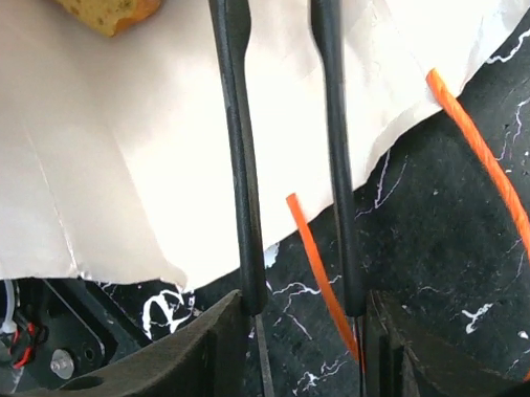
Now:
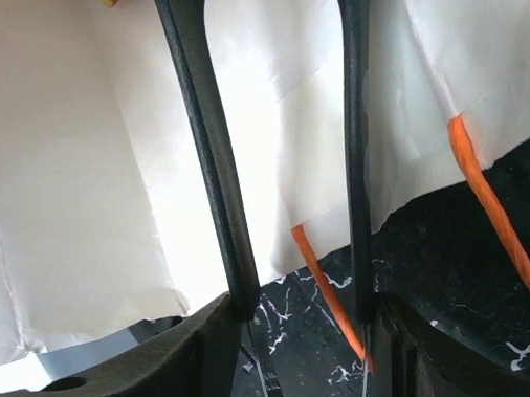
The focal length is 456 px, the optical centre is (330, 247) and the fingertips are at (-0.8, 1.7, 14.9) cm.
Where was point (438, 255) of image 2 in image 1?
[409, 250]
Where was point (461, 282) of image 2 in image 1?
[426, 268]
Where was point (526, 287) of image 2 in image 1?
[475, 264]
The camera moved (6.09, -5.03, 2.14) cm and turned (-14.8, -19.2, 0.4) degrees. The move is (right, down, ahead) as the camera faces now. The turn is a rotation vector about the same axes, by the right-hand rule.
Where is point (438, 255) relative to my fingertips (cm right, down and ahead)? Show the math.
Same point in image 1: (409, 250)
Lens distortion: small
With the camera's turn undone = (409, 250) rotated by (14.8, 19.2, -0.4) degrees = (590, 120)
Shift in x = 590 - 438 = 152 px
Pixels from centre = 590 - 330 = 260 px
Depth = (focal length * move right - pixels from centre * move ahead) / shift = (456 * 6.09 - 260 * 2.14) / 152 = (2777.04 - 556.4) / 152 = 2220.64 / 152 = 14.6 cm
Right of the camera = (x - centre x) * depth / focal length = (438 - 330) * 14.6 / 456 = 3.5 cm
Down from the camera = (y - centre y) * depth / focal length = (255 - 247) * 14.6 / 456 = 0.3 cm
From the fingertips = (right, down, depth) - fingertips = (3.5, 0.3, 14.6) - (-0.8, 1.7, 14.9) = (4.3, -1.4, -0.3) cm
Between the fingers? maybe
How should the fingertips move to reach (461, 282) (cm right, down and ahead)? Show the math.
Same point in image 1: (426, 268)
Lens distortion: small
With the camera's turn undone = (426, 268) rotated by (14.8, 19.2, -0.4) degrees = (610, 140)
Shift in x = 610 - 461 = 149 px
Pixels from centre = 610 - 330 = 280 px
Depth = (focal length * move right - pixels from centre * move ahead) / shift = (456 * 6.09 - 280 * 2.14) / 149 = (2777.04 - 599.2) / 149 = 2177.84 / 149 = 14.6 cm
Right of the camera = (x - centre x) * depth / focal length = (461 - 330) * 14.6 / 456 = 4.2 cm
Down from the camera = (y - centre y) * depth / focal length = (282 - 247) * 14.6 / 456 = 1.1 cm
From the fingertips = (right, down, depth) - fingertips = (4.2, 1.1, 14.6) - (-0.8, 1.7, 14.9) = (5.0, -0.6, -0.3) cm
Between the fingers? no
